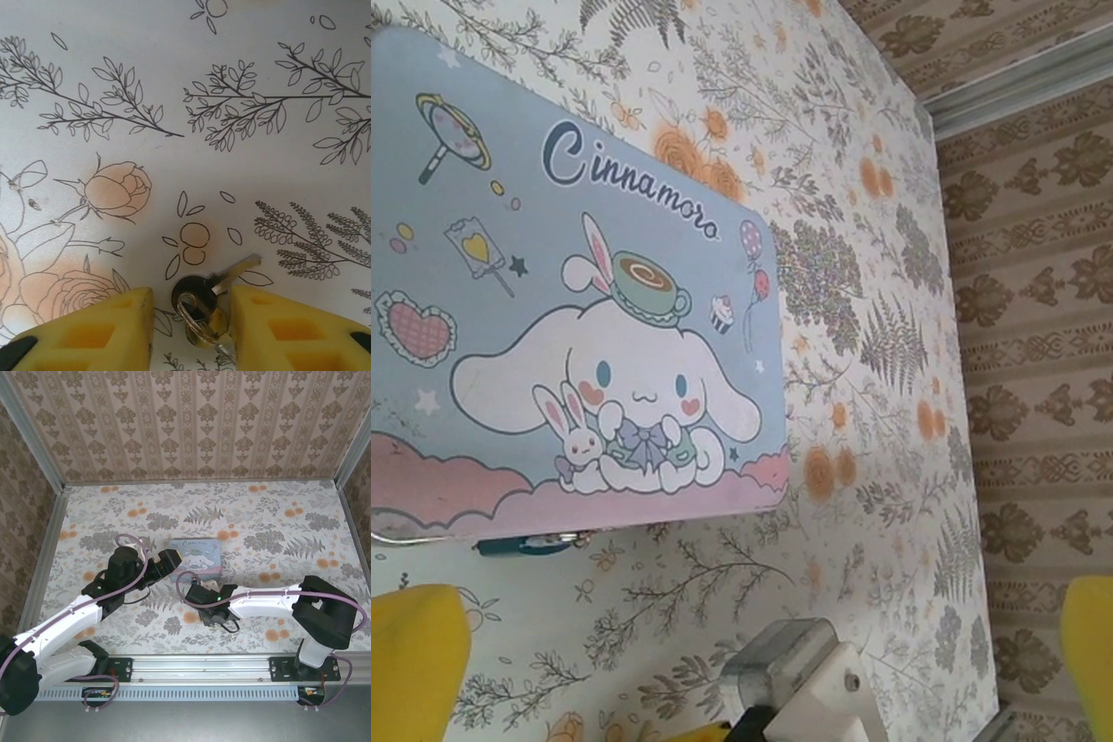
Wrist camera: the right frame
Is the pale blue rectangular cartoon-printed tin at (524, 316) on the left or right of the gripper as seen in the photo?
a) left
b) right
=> a
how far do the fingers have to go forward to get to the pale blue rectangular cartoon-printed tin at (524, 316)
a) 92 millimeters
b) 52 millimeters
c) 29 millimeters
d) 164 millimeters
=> a
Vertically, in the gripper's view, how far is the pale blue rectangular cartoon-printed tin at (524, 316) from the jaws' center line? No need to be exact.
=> up by 13 millimeters
